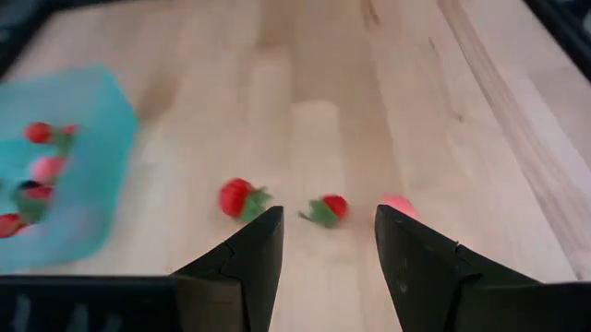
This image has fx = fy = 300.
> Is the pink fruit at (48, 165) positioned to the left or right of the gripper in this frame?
Left.
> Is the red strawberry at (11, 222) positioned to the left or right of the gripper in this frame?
Left.
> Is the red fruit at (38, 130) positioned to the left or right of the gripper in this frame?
Left.
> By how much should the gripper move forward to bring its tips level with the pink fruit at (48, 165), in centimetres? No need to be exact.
17 centimetres.
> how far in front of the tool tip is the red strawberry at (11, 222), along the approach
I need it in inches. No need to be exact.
3 inches.
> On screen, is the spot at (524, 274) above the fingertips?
No.
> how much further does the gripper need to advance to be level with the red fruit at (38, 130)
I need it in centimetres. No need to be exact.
23 centimetres.
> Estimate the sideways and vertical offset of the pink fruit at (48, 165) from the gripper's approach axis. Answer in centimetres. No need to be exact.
25 centimetres left, 4 centimetres down.
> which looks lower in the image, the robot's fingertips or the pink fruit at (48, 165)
The robot's fingertips.
